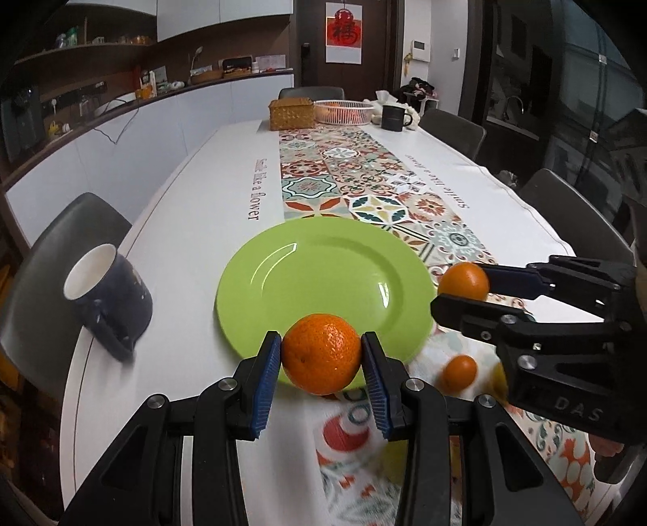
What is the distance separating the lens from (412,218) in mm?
363

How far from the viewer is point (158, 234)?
34.2cm

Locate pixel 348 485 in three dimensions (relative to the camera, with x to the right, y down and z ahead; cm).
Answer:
(2.0, 15.4, 13.3)

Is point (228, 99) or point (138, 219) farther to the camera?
point (228, 99)

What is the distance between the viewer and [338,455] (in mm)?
150

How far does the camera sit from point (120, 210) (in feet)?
2.728

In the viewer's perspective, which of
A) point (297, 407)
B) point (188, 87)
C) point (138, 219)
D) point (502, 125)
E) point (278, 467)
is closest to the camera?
point (278, 467)

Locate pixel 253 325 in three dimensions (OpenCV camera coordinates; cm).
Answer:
(-6.1, 4.5, 21.6)

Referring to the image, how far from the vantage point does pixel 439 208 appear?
15.25 inches

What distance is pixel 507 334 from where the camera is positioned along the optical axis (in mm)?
80

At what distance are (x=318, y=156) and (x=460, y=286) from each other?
518 millimetres

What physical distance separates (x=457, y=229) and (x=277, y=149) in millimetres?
489

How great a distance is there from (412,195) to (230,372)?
40.2 cm

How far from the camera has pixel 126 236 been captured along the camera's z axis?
341 mm

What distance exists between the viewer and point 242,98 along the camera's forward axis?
143.1 centimetres

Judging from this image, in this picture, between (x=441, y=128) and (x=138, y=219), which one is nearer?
(x=138, y=219)

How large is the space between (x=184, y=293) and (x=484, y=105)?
7.210 ft

